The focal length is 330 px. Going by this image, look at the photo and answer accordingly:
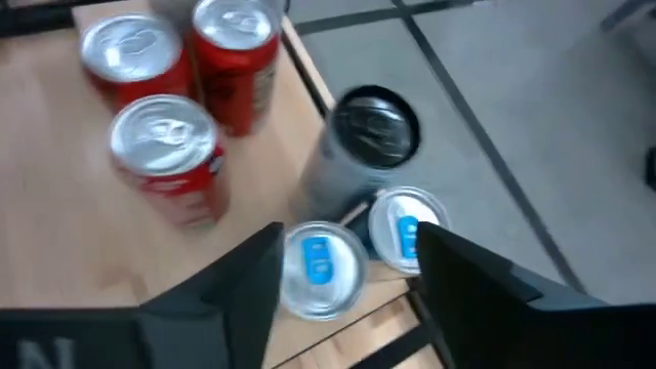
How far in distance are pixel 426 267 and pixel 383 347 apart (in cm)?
28.3

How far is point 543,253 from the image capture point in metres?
1.398

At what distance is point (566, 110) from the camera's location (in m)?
1.755

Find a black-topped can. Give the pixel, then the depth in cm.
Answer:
[374,129], 19.0 cm

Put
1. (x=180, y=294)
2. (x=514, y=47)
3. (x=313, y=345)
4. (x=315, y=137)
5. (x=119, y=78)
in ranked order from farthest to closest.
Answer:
(x=514, y=47), (x=315, y=137), (x=313, y=345), (x=119, y=78), (x=180, y=294)

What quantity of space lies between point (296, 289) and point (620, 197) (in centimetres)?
205.0

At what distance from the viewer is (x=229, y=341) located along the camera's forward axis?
61 mm

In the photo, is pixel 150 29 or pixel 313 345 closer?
pixel 150 29

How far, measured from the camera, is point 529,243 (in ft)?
4.596

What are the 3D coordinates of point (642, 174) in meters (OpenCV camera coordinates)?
(1.629, -0.034, 1.699)

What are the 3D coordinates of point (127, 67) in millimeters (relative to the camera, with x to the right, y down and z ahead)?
(-121, -70, 203)

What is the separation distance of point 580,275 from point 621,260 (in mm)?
256

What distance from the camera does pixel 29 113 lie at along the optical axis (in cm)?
34.1

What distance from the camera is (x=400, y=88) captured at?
1551 millimetres

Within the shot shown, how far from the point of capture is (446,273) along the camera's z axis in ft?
0.280

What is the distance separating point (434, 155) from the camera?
1454mm

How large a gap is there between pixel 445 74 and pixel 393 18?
399 millimetres

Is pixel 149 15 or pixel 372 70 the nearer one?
pixel 149 15
